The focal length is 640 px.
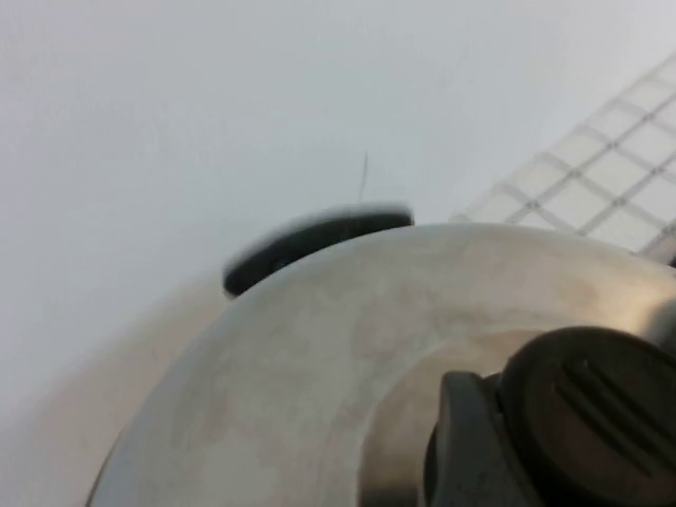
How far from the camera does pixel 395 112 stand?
388 mm

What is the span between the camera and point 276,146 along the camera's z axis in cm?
34.1

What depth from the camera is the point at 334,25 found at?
32.7cm

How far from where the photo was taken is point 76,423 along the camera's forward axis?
1.118 ft

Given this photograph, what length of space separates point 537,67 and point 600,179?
0.149 metres

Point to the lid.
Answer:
(297, 350)

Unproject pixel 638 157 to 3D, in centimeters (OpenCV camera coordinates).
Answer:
(27.2, -9.3, 57.4)

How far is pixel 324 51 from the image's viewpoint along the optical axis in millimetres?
330

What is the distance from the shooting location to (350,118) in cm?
36.7

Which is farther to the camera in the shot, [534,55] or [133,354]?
[534,55]

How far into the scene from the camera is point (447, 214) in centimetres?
48.1

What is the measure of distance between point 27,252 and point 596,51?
1.418ft

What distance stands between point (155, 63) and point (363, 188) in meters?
0.164

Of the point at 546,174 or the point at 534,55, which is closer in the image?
the point at 534,55

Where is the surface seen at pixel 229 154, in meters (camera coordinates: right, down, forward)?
(-0.053, -0.055, 0.324)

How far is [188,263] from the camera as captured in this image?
340 millimetres

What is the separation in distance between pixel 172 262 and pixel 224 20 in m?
0.123

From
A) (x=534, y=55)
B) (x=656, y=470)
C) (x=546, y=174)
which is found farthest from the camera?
(x=546, y=174)
